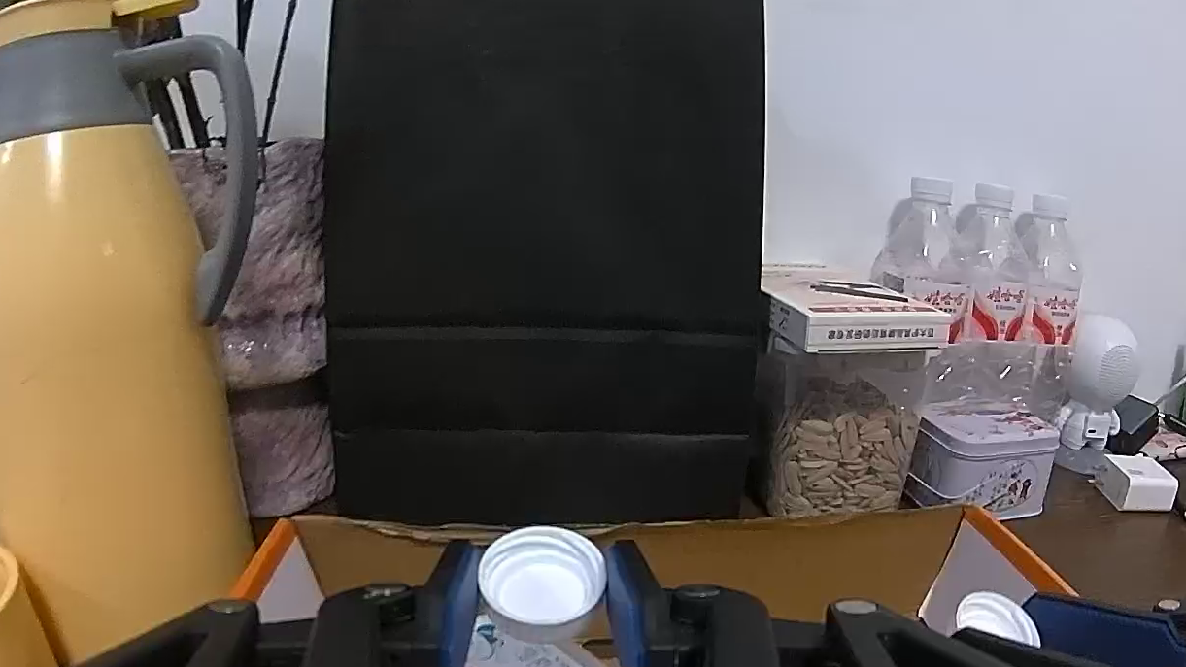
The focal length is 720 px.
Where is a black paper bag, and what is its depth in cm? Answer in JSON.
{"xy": [546, 260], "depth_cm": 40.5}
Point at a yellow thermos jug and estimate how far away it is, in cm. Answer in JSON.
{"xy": [84, 318], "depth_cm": 25.0}
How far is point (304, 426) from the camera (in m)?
0.448
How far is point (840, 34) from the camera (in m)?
0.460
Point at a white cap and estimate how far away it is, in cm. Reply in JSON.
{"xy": [541, 575], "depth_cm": 13.3}
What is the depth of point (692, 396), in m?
0.423
